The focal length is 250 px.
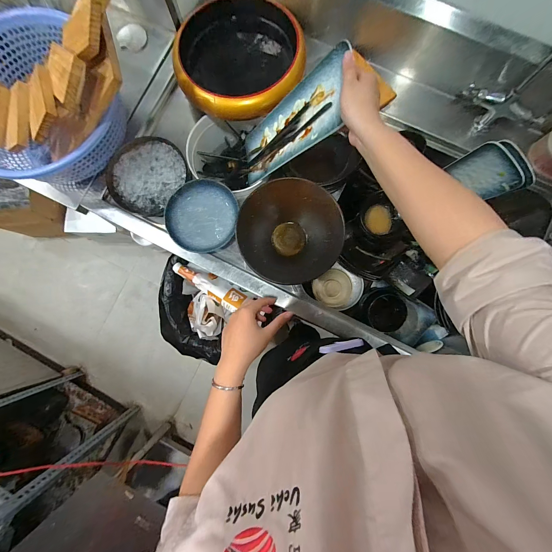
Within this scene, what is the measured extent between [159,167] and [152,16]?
437mm

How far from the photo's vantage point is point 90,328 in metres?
1.431

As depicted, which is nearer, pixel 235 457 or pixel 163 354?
pixel 235 457

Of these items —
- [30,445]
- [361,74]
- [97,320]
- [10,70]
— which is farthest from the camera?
[97,320]

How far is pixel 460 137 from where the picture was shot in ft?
2.207

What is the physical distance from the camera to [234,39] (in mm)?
640

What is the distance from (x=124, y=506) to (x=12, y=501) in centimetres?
67.5

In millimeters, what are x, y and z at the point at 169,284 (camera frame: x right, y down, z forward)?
(-399, 34, 951)

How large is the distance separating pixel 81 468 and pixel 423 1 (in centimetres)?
199.4

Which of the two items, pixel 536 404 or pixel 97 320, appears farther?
pixel 97 320

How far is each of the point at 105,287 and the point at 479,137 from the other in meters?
1.734

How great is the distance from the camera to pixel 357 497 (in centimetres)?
16.9

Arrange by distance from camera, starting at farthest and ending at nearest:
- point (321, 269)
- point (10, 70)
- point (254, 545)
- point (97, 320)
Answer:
point (97, 320), point (10, 70), point (321, 269), point (254, 545)

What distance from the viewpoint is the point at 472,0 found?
0.579 meters

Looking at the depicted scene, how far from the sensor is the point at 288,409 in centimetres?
23.0

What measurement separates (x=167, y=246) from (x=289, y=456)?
58.3cm

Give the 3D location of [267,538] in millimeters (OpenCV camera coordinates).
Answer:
(-5, 166, 161)

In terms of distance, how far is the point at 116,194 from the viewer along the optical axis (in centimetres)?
63.6

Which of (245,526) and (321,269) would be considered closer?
(245,526)

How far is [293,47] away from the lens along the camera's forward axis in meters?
0.639

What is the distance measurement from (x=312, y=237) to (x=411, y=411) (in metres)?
0.428

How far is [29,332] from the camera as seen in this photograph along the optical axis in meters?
1.446

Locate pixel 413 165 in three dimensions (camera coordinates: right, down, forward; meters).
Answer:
(0.177, -0.143, 0.326)
